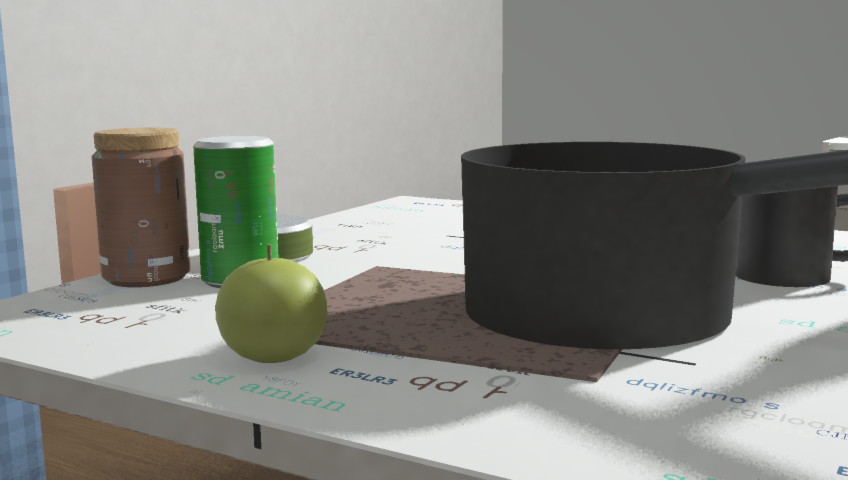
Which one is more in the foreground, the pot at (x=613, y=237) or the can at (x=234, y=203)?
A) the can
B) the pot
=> B
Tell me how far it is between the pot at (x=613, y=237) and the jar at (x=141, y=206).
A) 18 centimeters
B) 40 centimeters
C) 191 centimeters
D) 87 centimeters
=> B
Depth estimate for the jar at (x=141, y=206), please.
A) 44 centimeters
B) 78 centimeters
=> B
